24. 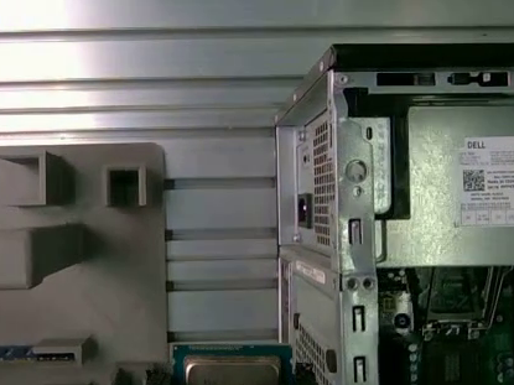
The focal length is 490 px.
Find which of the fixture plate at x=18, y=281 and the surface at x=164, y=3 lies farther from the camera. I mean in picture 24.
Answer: the surface at x=164, y=3
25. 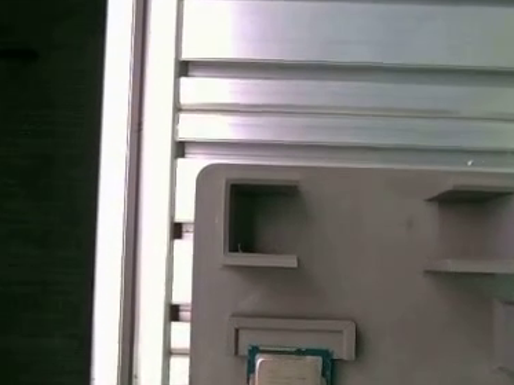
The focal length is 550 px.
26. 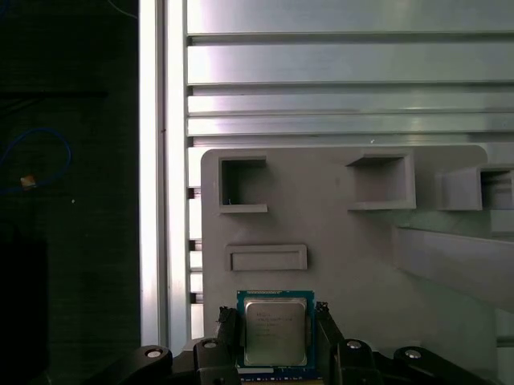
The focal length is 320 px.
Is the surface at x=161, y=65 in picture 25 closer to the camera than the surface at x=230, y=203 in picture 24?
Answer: yep
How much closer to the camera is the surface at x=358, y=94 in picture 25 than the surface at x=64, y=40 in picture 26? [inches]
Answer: 33 inches
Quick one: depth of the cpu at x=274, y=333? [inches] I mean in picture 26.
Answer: 6 inches
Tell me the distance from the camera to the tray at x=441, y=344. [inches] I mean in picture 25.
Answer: 10 inches
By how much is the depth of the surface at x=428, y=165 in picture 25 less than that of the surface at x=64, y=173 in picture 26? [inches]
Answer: 32 inches
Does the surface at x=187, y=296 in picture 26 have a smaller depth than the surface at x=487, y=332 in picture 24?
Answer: yep
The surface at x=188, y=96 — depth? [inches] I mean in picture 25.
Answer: 11 inches
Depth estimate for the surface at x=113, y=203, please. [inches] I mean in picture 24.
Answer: 13 inches
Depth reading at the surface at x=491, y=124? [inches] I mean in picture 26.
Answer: 10 inches
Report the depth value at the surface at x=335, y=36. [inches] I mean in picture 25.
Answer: 11 inches
